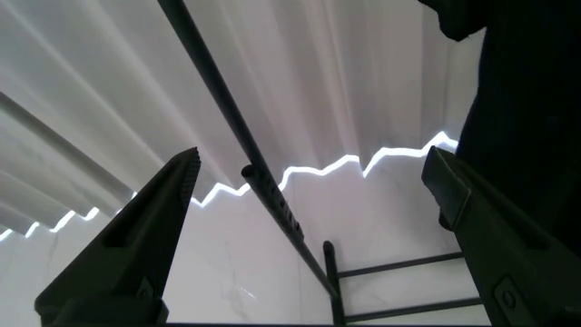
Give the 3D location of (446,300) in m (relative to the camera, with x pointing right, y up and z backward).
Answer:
(0.481, -0.407, -0.880)

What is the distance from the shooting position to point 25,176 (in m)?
1.272

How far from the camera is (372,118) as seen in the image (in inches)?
44.68

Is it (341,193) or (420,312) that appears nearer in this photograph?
(420,312)

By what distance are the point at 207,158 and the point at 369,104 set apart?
26.44 inches

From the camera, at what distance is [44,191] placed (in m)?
1.357

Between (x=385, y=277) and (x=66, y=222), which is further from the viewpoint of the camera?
(x=66, y=222)

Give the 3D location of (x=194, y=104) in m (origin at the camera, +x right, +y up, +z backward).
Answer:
(-0.313, 0.208, -1.011)

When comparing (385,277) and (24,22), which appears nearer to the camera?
(24,22)

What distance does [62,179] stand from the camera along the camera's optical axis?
1306 millimetres

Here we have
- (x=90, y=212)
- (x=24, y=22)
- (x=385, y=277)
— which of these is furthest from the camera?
(x=90, y=212)

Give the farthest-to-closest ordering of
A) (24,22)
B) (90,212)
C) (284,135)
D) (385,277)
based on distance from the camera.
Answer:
(90,212), (284,135), (385,277), (24,22)

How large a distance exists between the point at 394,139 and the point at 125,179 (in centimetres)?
118.0

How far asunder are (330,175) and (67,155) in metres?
1.095

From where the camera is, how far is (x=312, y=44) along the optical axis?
879 mm

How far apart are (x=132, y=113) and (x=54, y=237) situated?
960 millimetres

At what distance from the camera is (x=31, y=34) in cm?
79.1

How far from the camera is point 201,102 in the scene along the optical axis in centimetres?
100.6

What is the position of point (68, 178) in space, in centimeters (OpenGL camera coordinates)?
(-96.3, -6.0, -130.1)

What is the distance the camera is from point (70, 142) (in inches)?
45.01

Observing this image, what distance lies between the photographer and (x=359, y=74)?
974mm

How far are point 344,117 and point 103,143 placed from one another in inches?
36.45

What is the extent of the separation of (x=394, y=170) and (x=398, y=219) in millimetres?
214
